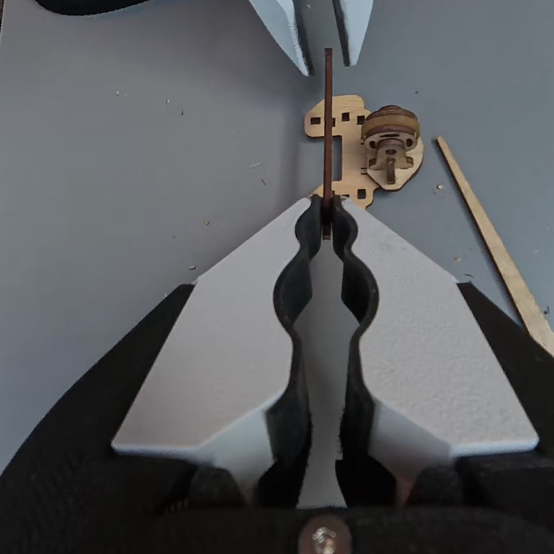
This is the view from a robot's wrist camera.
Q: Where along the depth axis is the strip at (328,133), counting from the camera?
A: Close to 15.6 cm.
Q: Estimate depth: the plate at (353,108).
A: 17.3 cm.
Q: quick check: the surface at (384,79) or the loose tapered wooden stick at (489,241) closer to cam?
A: the loose tapered wooden stick at (489,241)
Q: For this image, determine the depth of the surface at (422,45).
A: It's 17.5 cm away.
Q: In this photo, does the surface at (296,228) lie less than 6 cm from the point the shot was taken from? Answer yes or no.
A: No.
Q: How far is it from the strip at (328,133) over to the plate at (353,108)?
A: It's about 2.7 cm.
